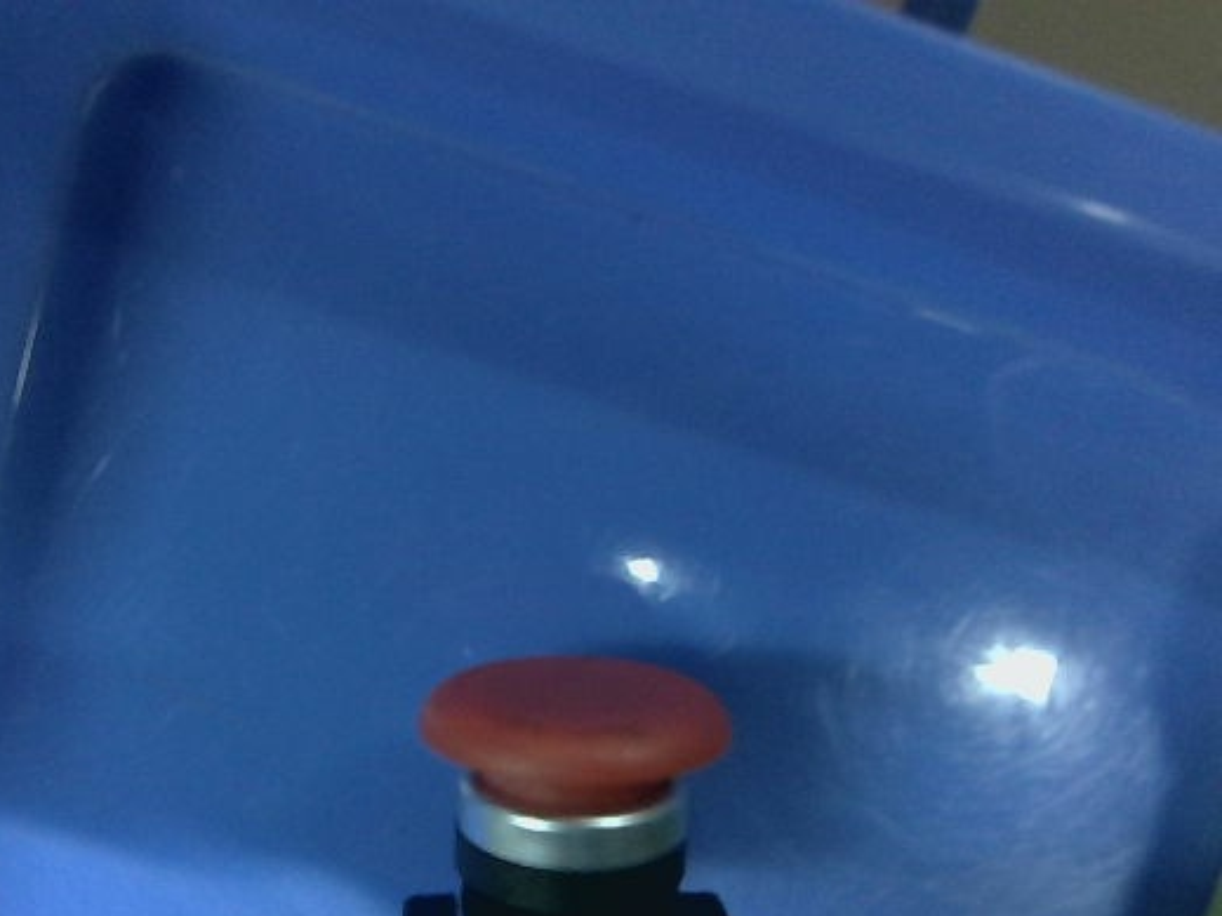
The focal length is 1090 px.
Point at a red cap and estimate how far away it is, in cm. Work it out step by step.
Position in the image: (566, 735)
Opposite edges: (422, 737), (728, 737)
Apparent size = 728 - 422 = 306 px
Physical size: about 3.7 cm
Distance = focal length * physical size / apparent size = 1090 * 3.7 / 306 = 13.2 cm
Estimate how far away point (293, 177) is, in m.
0.151
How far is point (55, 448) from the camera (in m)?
0.161
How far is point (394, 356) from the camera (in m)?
0.158
